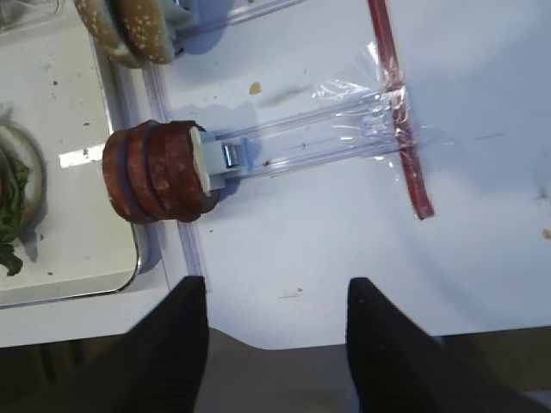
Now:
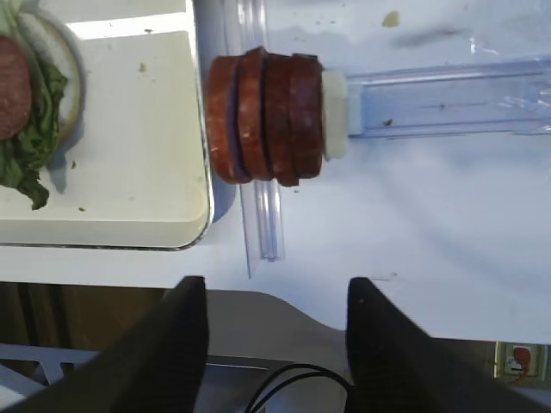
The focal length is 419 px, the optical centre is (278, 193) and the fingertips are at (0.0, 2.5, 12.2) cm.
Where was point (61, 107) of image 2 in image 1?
[26, 191]
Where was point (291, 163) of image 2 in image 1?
[177, 200]
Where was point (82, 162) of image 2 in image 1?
[48, 234]
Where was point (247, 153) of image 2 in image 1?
[140, 197]
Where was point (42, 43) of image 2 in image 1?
[10, 145]
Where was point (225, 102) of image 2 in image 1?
[114, 160]
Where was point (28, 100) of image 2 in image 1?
[0, 188]
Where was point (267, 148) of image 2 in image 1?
[155, 191]
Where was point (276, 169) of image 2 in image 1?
[168, 207]
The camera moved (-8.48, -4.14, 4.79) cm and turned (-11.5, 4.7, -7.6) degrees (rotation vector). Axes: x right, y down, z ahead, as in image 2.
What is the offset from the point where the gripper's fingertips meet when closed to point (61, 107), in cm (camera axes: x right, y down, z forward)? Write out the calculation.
Match in image 1: (26, 191)
Lens distortion: small
Without the rotation = (26, 191) rotated by (11.5, -4.7, 7.6) degrees = (-24, 64)
Disparity in x = -24 - 61 = -85 px
Pixels from centre = -24 - 278 = -302 px
Depth = (focal length * move right - pixels from centre * move ahead) / disparity = (419 * (-8.48) - (-302) * 4.79) / (-85) = (-3553.12 - (-1446.58)) / (-85) = -2106.54 / (-85) = 24.8 cm
Right of the camera ~ -12.7 cm
Down from the camera ~ -5.0 cm
Offset = (right, down, depth) - fingertips = (-12.7, -5.0, 24.8) - (0.0, 2.5, 12.2) = (-12.7, -7.5, 12.6) cm
Between the fingers? no
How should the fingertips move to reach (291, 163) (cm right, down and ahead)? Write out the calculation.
Match in image 1: (177, 200)
Lens distortion: small
Without the rotation = (177, 200) rotated by (11.5, -4.7, 7.6) degrees = (143, 98)
Disparity in x = 143 - 291 = -148 px
Pixels from centre = 143 - 278 = -135 px
Depth = (focal length * move right - pixels from centre * move ahead) / disparity = (419 * (-8.48) - (-135) * 4.79) / (-148) = (-3553.12 - (-646.65)) / (-148) = -2906.47 / (-148) = 19.6 cm
Right of the camera = (x - centre x) * depth / focal length = (291 - 278) * 19.6 / 419 = 0.6 cm
Down from the camera = (y - centre y) * depth / focal length = (163 - 193) * 19.6 / 419 = -1.4 cm
Offset = (right, down, depth) - fingertips = (0.6, -1.4, 19.6) - (0.0, 2.5, 12.2) = (0.6, -3.9, 7.4) cm
Between the fingers? no
